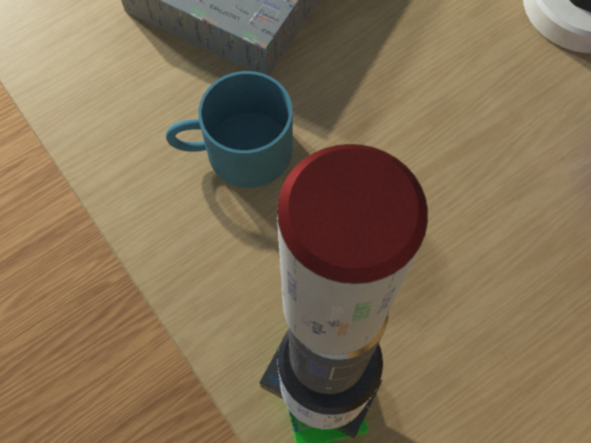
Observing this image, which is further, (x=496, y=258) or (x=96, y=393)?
(x=96, y=393)

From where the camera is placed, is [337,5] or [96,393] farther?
[96,393]

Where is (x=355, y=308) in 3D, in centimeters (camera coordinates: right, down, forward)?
(2.3, 3.3, 27.2)

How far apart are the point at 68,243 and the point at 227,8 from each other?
2.933 feet

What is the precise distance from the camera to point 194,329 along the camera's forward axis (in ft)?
2.200

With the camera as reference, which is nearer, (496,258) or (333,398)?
(333,398)

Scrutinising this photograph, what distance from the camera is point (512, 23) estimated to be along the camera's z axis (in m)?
0.799

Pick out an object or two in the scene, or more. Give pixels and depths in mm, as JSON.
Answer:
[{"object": "can", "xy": [346, 244], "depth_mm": 240}, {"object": "mug", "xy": [242, 125], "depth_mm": 747}]

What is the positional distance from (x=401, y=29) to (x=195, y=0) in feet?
0.758

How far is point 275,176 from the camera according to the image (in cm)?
72.2

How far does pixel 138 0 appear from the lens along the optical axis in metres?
0.768

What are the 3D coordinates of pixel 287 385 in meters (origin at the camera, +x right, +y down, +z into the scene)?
(-0.005, 0.113, 0.489)

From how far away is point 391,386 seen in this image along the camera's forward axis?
2.137 feet

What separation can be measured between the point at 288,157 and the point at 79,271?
885mm

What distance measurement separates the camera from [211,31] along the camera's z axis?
747 mm

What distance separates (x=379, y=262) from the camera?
0.238m

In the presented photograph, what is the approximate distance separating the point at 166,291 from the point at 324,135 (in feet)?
0.760

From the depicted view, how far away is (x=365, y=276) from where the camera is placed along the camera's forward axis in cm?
23.9
